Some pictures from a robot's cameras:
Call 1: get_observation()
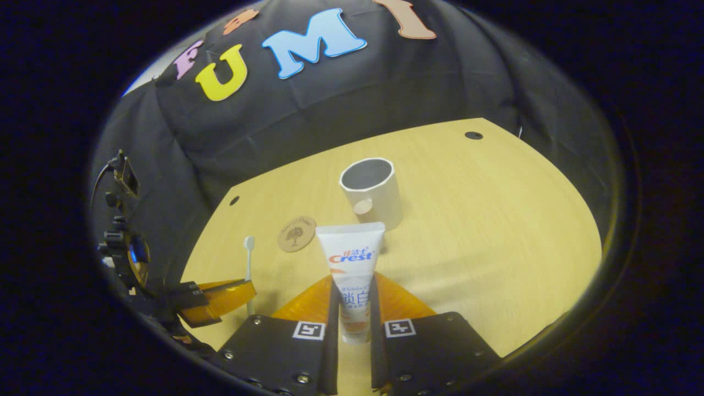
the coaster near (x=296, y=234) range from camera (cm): 33.3
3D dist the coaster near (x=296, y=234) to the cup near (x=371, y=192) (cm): 20.1
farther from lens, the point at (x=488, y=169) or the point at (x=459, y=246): point at (x=488, y=169)
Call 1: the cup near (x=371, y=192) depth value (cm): 20.7
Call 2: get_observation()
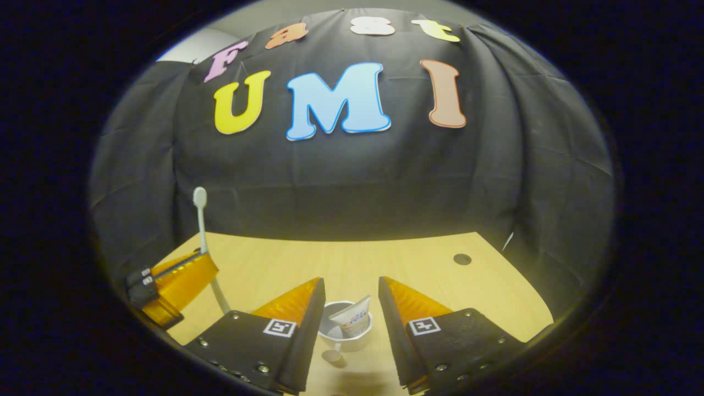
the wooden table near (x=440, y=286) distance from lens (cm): 31.4
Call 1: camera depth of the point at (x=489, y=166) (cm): 28.8
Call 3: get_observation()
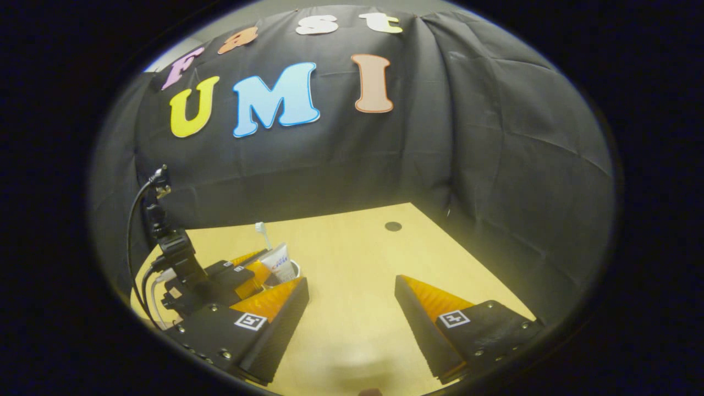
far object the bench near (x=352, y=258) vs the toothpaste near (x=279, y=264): bench
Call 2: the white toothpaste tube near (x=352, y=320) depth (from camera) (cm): 14.4
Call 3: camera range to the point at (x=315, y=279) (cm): 34.9
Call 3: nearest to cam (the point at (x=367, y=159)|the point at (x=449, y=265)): point at (x=449, y=265)
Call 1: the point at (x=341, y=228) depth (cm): 11.2
